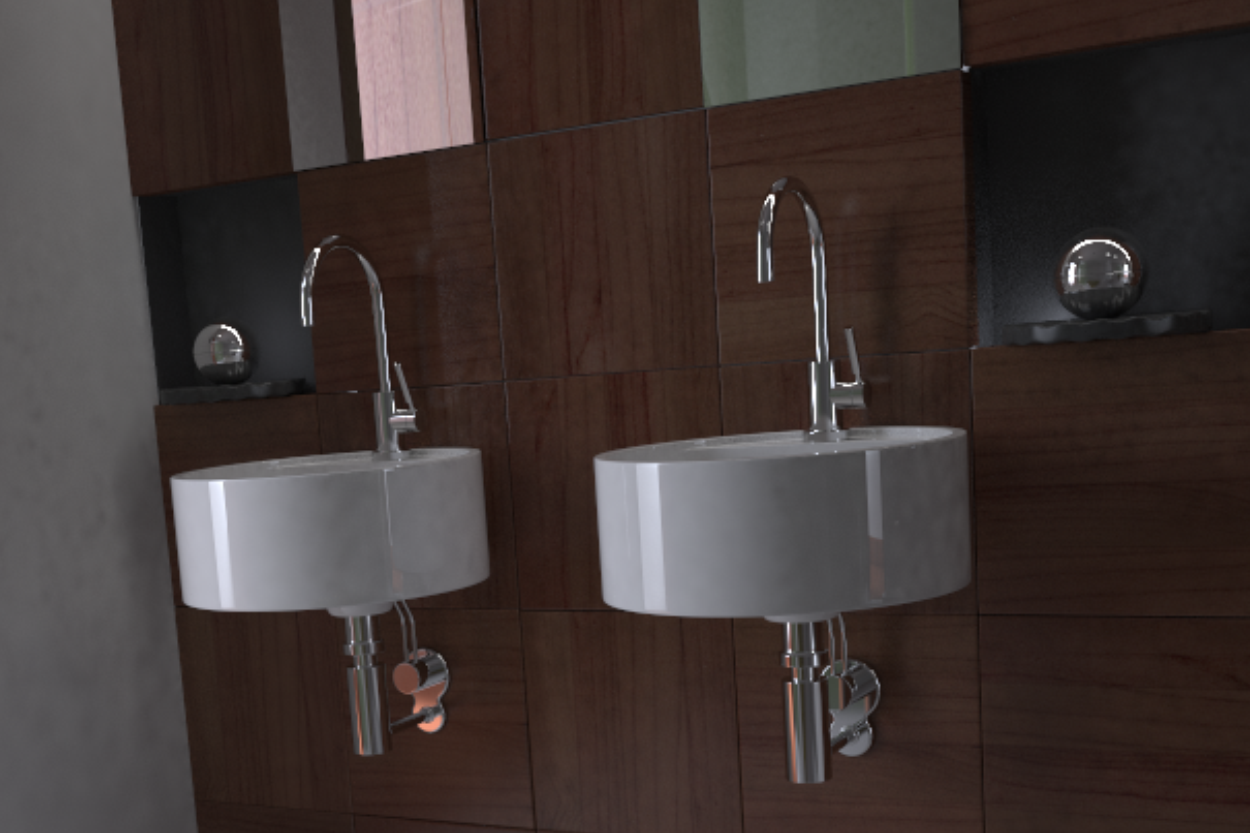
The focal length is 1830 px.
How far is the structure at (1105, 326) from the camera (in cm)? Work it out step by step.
Edges: (999, 337), (1212, 320)
Actual size ≈ 24.2 cm
Apparent size = √((1212 - 999)² + (337 - 320)²) = 214 px
Depth = focal length · actual size / apparent size = 1830 · 24.2 / 214 = 206.9 cm
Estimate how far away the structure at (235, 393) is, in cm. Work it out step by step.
Edges: (158, 397), (310, 385)
Actual size ≈ 23.0 cm
Apparent size = √((310 - 158)² + (397 - 385)²) = 152 px
Depth = focal length · actual size / apparent size = 1830 · 23.0 / 152 = 276.9 cm
